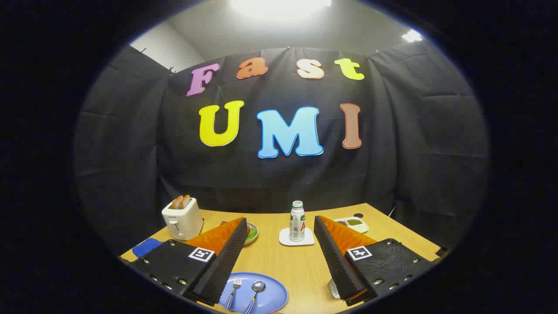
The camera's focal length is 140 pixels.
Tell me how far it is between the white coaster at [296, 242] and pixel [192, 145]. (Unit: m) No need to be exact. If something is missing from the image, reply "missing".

0.83

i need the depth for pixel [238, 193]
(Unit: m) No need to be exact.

0.78

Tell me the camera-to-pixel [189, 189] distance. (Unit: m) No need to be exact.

0.78

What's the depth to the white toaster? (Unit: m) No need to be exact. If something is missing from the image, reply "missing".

0.41

